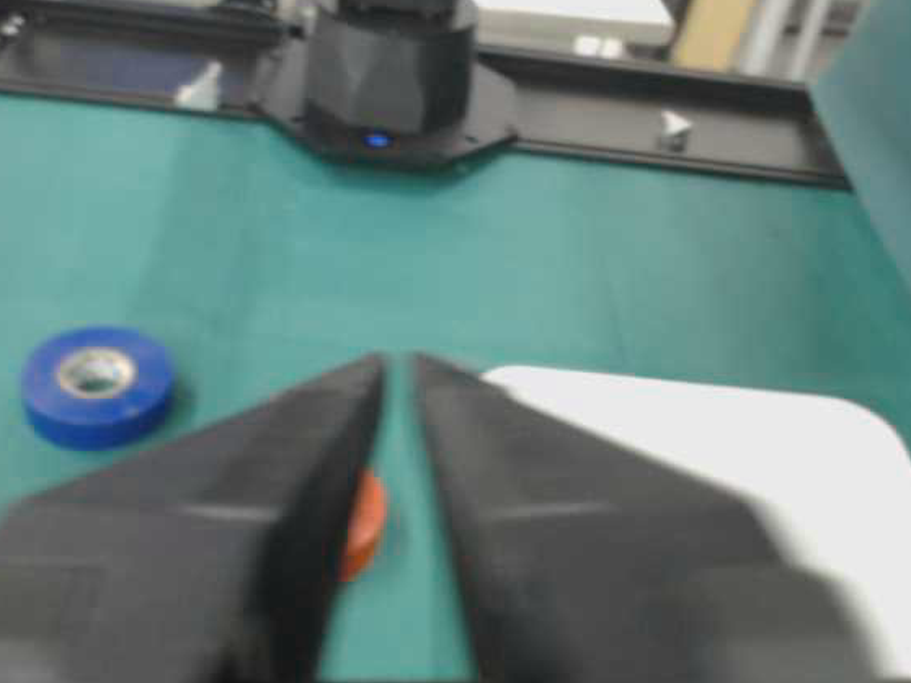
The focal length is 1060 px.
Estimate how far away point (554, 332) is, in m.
0.628
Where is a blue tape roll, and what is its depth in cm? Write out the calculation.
Pixel: (97, 384)
Endpoints: (22, 388), (172, 388)
Apparent span = 172 - 22 = 150 px
Real span ≈ 7.0 cm
Depth = focal length × real span / apparent span = 1060 × 7.0 / 150 = 49.5 cm
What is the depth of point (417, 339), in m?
0.607
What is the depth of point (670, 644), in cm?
7.6
